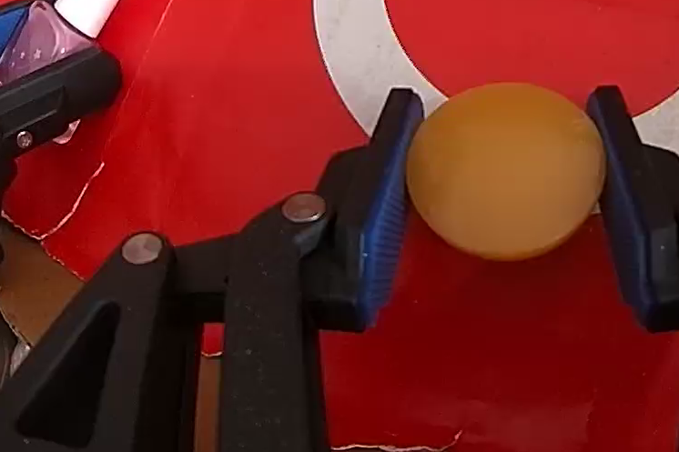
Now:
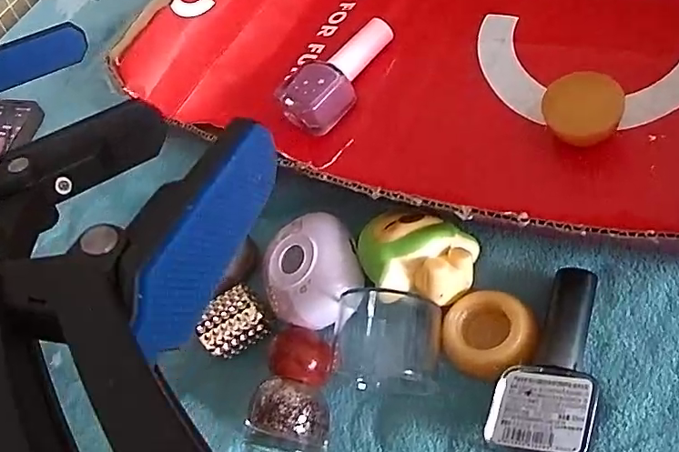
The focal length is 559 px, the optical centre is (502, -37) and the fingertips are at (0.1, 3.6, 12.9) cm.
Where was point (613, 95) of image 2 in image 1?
[578, 160]
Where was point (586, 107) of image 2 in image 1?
[521, 184]
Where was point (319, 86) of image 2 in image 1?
[18, 64]
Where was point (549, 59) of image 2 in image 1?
[447, 14]
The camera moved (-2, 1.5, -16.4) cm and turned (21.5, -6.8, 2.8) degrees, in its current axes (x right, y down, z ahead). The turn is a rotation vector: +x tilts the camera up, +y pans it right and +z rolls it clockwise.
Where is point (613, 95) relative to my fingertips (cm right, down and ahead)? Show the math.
Same point in image 1: (578, 160)
Lens distortion: small
Without the rotation = (578, 160) rotated by (-21.5, 6.8, -2.8) degrees = (695, 451)
Disparity in y = 451 − 95 = 356 px
Pixels from centre = 451 − (-37) = 488 px
Depth = (focal length × move down − pixels from centre × move ahead) ÷ disparity = (559 × 1.5 − 488 × (-16.4)) ÷ 356 = (838.5 − (-8003.2)) ÷ 356 = 8841.7 ÷ 356 = 24.8 cm
Right of the camera ≈ 5.1 cm
Down from the camera ≈ 6.1 cm
Offset = (right, down, depth) − fingertips = (5.1, 6.1, 24.8) − (0.1, 3.6, 12.9) = (5.0, 2.5, 11.9) cm
Between the fingers? no
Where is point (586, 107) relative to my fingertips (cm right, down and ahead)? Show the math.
Same point in image 1: (521, 184)
Lens distortion: small
Without the rotation = (521, 184) rotated by (-21.5, 6.8, -2.8) degrees = (624, 488)
Disparity in y = 488 − 107 = 381 px
Pixels from centre = 488 − (-37) = 525 px
Depth = (focal length × move down − pixels from centre × move ahead) ÷ disparity = (559 × 1.5 − 525 × (-16.4)) ÷ 381 = (838.5 − (-8610)) ÷ 381 = 9448.5 ÷ 381 = 24.8 cm
Right of the camera ≈ 3.9 cm
Down from the camera ≈ 6.6 cm
Offset = (right, down, depth) − fingertips = (3.9, 6.6, 24.8) − (0.1, 3.6, 12.9) = (3.8, 3.0, 11.9) cm
Between the fingers? no
